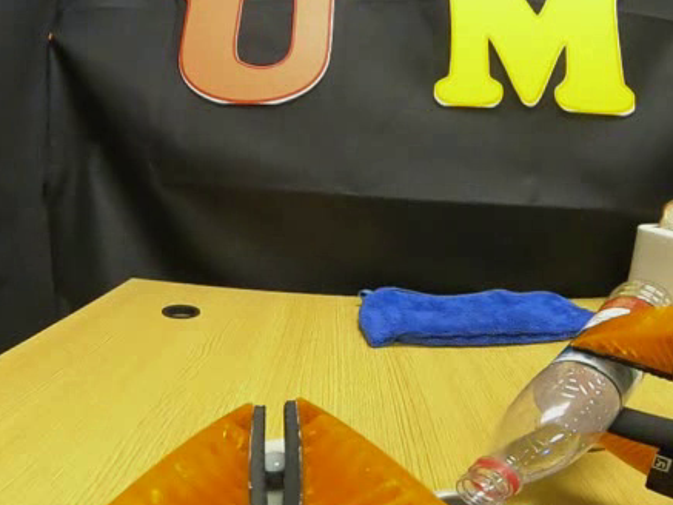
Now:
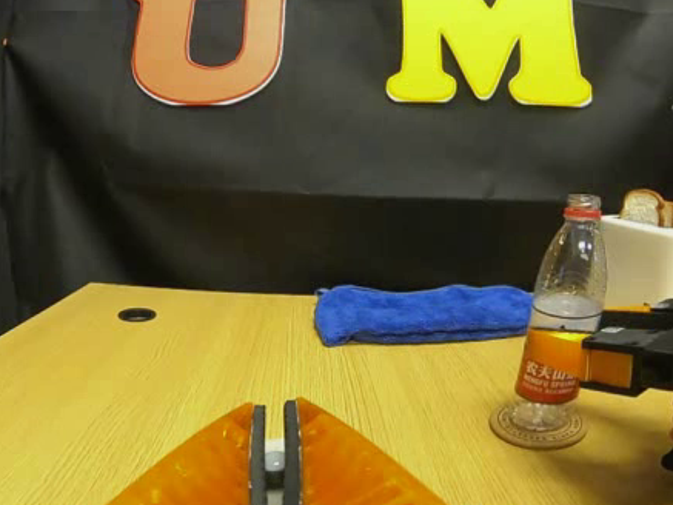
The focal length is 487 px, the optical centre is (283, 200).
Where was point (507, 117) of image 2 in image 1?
[552, 124]
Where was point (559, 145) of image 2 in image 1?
[603, 153]
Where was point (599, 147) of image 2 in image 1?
[641, 156]
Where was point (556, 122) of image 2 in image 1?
[600, 130]
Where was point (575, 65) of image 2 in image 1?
[619, 74]
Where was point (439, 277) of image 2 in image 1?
[482, 282]
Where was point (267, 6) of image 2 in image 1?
[315, 7]
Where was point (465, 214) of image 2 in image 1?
[509, 220]
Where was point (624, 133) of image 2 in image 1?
[665, 143]
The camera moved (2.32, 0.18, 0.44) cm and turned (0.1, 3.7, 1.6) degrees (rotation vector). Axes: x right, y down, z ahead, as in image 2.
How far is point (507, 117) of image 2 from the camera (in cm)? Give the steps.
Same point in image 1: (552, 124)
Lens distortion: too large to triangulate
Depth ≈ 68.5 cm
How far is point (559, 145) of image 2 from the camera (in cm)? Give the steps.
Same point in image 1: (603, 153)
Lens distortion: too large to triangulate
Depth ≈ 66.6 cm
